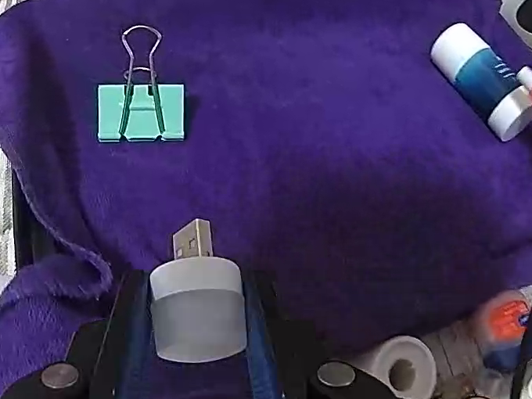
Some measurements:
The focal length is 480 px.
(1) Which way would you flick the tape roll, right or left from the camera's view, to widen its gap to the tube?
Solution: left
(2) For someone behind the camera facing the same way, is the teal binder clip on their right-hand side?
Solution: no
(3) Suppose scene points in front of the lens get negative z values. Which object's z is the minimum of the two, the tape roll or the teal binder clip?
Solution: the teal binder clip
(4) If the photo were read like a map with north at the top, which of the tape roll or the teal binder clip would be further north?
Solution: the teal binder clip
(5) To focus on the tape roll instead of the tube, should a photographer set the lens farther or nearer?
Solution: nearer
(6) Compared with the tape roll, does the teal binder clip have more room between it and the photo's top edge?
Solution: no
